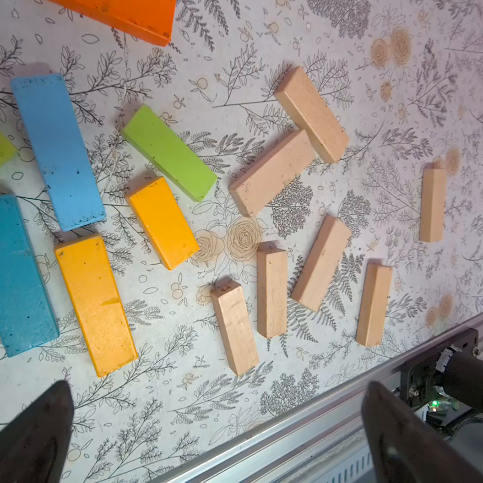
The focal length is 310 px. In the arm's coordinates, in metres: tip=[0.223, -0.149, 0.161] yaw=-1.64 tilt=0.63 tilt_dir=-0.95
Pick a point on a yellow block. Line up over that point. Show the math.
Yellow block: pixel (84, 262)
Going straight down, the gripper lands at: (119, 276)
Offset right in the image ≈ -0.025 m
Offset up in the image ≈ 0.015 m
Image right, in the arm's axes = (cos(yaw), sin(yaw)) = (cos(-1.64), sin(-1.64)) = (-0.069, -0.998)
Image up, in the arm's axes = (-sin(yaw), cos(yaw)) = (0.998, -0.069)
Move = offset right × image right + offset up × image up = -0.025 × (-0.069, -0.998) + 0.015 × (0.998, -0.069) = (0.017, 0.024) m
New position = tip + move = (0.223, -0.149) + (0.017, 0.024) = (0.240, -0.125) m
Distance to move = √(0.017² + 0.024²) = 0.029 m
Lined up to begin with (within 0.02 m)? 0.029 ≥ 0.02, so no
